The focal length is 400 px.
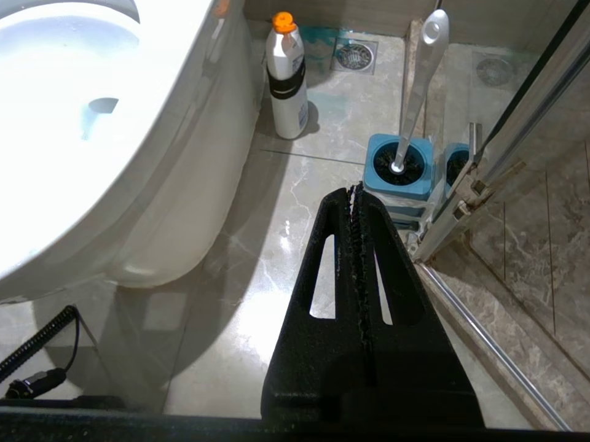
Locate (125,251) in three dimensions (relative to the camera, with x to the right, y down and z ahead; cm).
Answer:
(-20.7, 3.7, 49.0)

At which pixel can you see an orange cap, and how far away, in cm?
(284,23), 61.7 cm

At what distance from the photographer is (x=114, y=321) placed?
28.17 inches

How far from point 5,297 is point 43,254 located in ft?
0.239

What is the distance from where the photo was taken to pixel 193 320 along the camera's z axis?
2.312 ft

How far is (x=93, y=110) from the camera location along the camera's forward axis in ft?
2.022

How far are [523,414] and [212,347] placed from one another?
0.510 meters

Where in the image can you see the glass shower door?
[536, 86]

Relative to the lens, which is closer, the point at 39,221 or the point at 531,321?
the point at 39,221

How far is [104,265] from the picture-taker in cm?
47.1

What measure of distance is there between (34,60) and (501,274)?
0.783 meters

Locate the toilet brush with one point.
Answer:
[417, 86]

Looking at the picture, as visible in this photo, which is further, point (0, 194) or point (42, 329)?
point (42, 329)

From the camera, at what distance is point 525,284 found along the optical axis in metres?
0.649

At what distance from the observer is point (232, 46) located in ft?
1.781

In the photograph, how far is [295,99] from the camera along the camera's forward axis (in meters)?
0.741

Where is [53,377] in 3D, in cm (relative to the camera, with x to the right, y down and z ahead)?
(-33.6, 21.9, 55.8)

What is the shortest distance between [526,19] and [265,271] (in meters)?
0.722

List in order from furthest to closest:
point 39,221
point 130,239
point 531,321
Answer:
point 531,321, point 130,239, point 39,221

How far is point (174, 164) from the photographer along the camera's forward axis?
476 millimetres
